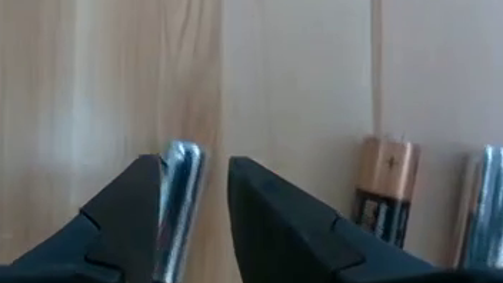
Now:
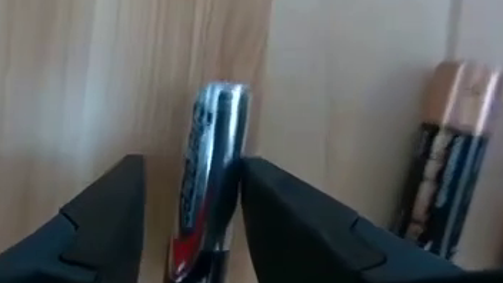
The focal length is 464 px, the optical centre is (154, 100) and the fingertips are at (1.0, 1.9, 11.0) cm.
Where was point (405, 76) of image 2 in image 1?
[336, 148]
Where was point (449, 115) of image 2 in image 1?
[376, 183]
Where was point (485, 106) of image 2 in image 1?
[403, 175]
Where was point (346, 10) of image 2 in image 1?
[282, 96]
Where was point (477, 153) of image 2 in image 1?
[401, 215]
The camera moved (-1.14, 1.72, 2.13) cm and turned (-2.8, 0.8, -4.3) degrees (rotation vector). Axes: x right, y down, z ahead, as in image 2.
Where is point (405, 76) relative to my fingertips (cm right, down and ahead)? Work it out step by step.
Same point in image 1: (336, 148)
Lens distortion: small
With the camera's turn undone = (336, 148) rotated by (2.8, -0.8, 4.3) degrees = (325, 138)
Shift in x = 325 - 405 = -80 px
Pixels from centre = 325 - 154 = 171 px
Depth = (focal length * move right - pixels from centre * move ahead) / shift = (464 * (-1.14) - 171 * 2.13) / (-80) = (-528.96 - 364.23) / (-80) = -893.19 / (-80) = 11.2 cm
Right of the camera = (x - centre x) * depth / focal length = (405 - 154) * 11.2 / 464 = 6.1 cm
Down from the camera = (y - centre y) * depth / focal length = (76 - 100) * 11.2 / 464 = -0.6 cm
From the fingertips = (right, down, depth) - fingertips = (6.1, -0.6, 11.2) - (1.0, 1.9, 11.0) = (5.1, -2.5, 0.2) cm
Between the fingers? no
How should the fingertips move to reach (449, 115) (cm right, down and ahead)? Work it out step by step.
Same point in image 1: (376, 183)
Lens distortion: small
With the camera's turn undone = (376, 183) rotated by (2.8, -0.8, 4.3) degrees = (360, 175)
Shift in x = 360 - 449 = -89 px
Pixels from centre = 360 - 154 = 206 px
Depth = (focal length * move right - pixels from centre * move ahead) / shift = (464 * (-1.14) - 206 * 2.13) / (-89) = (-528.96 - 438.78) / (-89) = -967.74 / (-89) = 10.9 cm
Right of the camera = (x - centre x) * depth / focal length = (449 - 154) * 10.9 / 464 = 6.9 cm
Down from the camera = (y - centre y) * depth / focal length = (115 - 100) * 10.9 / 464 = 0.4 cm
From the fingertips = (right, down, depth) - fingertips = (6.9, 0.4, 10.9) - (1.0, 1.9, 11.0) = (5.9, -1.5, -0.1) cm
Between the fingers? no
